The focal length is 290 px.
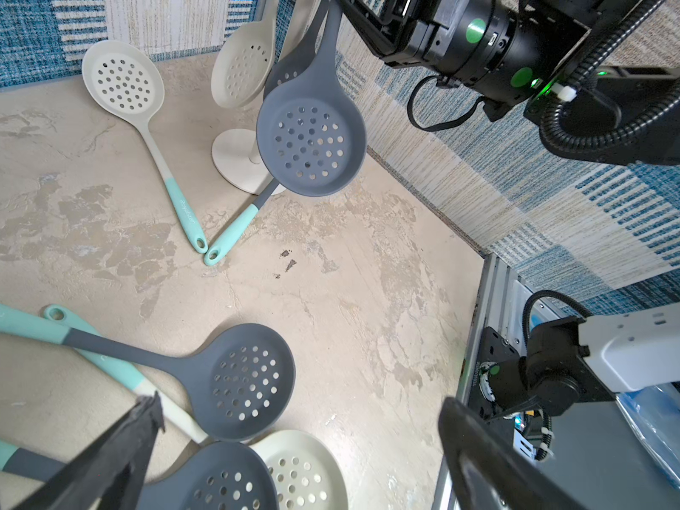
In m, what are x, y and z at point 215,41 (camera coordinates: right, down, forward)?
(-0.275, -0.441, 0.586)

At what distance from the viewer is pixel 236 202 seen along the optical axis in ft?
1.332

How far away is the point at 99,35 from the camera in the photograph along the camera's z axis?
15.35 inches

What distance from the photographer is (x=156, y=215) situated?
1.080 ft

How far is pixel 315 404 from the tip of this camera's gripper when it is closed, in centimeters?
26.2

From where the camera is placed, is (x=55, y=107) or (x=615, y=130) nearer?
(x=615, y=130)

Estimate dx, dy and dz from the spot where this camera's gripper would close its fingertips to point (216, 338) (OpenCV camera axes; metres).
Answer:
(-0.120, 0.035, 0.196)

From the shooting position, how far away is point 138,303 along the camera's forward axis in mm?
277

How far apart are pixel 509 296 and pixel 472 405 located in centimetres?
27.5

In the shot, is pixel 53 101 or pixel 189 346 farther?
pixel 53 101

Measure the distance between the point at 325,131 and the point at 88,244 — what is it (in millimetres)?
277

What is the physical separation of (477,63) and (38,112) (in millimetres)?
501

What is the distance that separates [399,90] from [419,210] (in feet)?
0.776

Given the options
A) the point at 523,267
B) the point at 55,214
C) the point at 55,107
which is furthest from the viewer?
the point at 523,267

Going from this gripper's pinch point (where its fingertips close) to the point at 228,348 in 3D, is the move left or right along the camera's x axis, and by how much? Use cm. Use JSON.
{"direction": "left", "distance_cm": 10.6}

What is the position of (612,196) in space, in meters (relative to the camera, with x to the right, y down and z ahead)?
(0.454, -0.093, 0.552)

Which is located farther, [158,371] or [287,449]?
[287,449]

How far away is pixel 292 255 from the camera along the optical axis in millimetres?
412

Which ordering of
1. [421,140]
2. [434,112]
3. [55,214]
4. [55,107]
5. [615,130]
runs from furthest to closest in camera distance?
1. [421,140]
2. [434,112]
3. [55,107]
4. [55,214]
5. [615,130]

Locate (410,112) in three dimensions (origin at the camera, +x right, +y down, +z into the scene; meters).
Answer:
(0.099, -0.197, 0.433)

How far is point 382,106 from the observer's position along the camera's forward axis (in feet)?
2.104

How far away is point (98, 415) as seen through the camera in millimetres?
223

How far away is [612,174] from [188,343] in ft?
2.252

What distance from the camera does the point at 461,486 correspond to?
9.4 cm

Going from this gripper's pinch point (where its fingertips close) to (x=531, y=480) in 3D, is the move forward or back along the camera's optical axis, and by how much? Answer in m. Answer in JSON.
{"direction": "back", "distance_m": 0.024}

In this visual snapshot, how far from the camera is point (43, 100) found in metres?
0.319

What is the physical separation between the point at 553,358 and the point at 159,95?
62.6 cm
